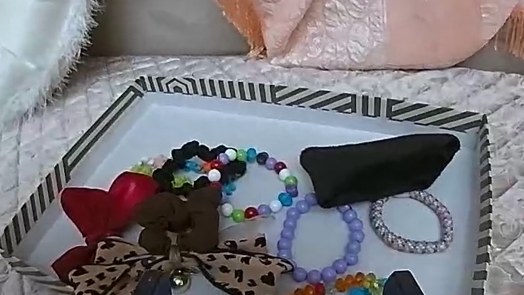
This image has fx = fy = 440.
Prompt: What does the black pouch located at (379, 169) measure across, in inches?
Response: around 1.6 inches

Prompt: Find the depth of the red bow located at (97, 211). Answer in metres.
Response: around 0.309 metres

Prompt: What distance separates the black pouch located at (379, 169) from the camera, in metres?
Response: around 0.293 metres

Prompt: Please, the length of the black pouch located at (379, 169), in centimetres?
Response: around 10.0 centimetres

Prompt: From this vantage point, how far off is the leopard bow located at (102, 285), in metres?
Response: around 0.248 metres

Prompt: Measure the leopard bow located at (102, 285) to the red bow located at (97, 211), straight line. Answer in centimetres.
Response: around 7.7 centimetres

